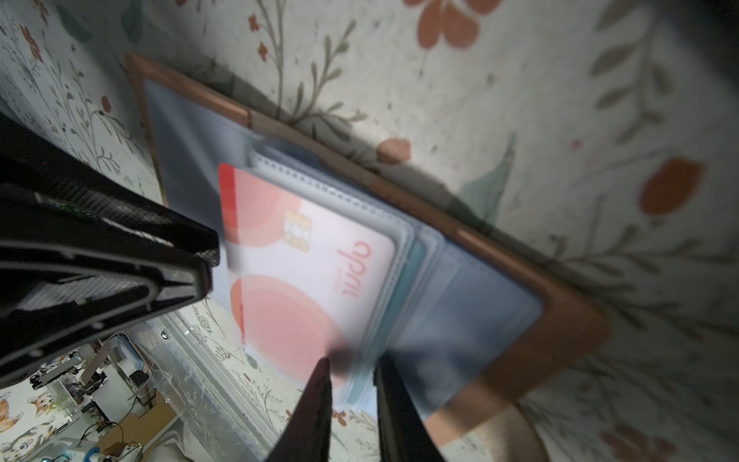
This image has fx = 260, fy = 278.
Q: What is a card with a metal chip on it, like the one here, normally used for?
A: It is normally used to make payments or withdraw money.
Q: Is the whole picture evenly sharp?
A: No, parts of it are blurry.
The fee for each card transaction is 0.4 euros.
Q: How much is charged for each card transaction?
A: 0.4 euros
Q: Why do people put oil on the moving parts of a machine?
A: Oil reduces friction and wear between the parts.
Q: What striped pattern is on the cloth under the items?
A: It isn't striped; it has a floral pattern.
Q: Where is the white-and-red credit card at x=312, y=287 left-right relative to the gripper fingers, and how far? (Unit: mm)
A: 13 left
